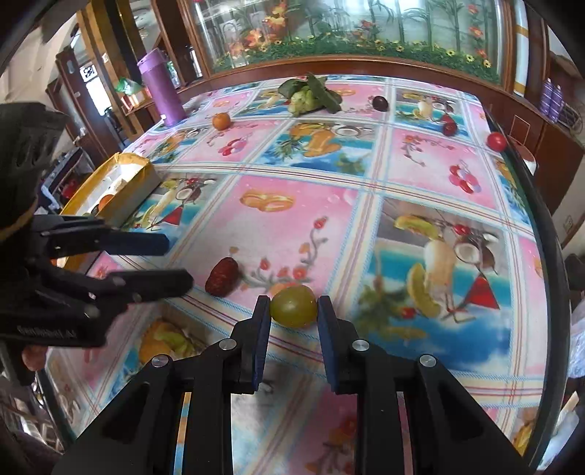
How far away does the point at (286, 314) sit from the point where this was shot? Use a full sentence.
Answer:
The point at (286, 314) sits 11.1 centimetres from the camera.
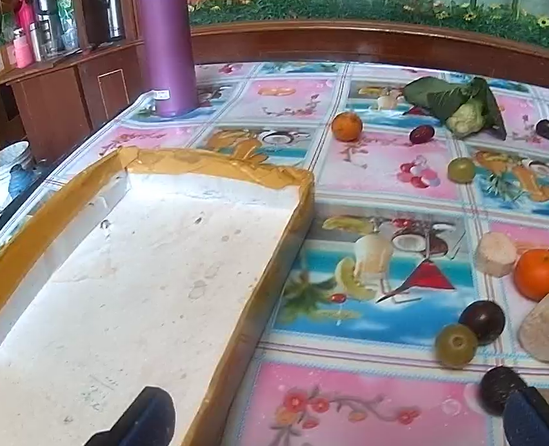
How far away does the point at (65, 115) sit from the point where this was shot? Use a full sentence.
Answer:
The point at (65, 115) sits 141.9 centimetres from the camera.
